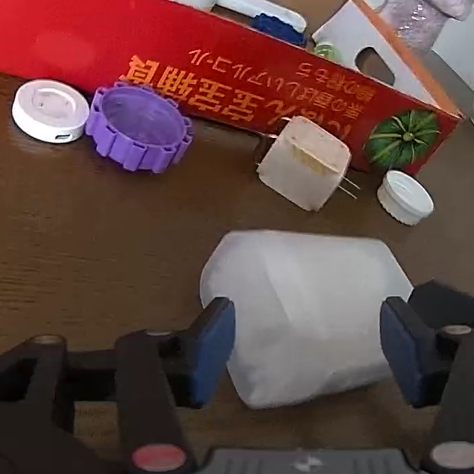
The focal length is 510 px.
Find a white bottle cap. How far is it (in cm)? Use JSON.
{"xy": [404, 197], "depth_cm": 34.6}
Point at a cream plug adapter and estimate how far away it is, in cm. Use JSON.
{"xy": [305, 164], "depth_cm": 28.5}
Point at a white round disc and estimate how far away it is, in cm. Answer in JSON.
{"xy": [49, 110], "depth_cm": 22.4}
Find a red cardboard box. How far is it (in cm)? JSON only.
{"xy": [177, 48], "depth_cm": 25.8}
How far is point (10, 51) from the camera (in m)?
0.226
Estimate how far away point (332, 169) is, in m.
0.284
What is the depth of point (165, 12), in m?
0.241
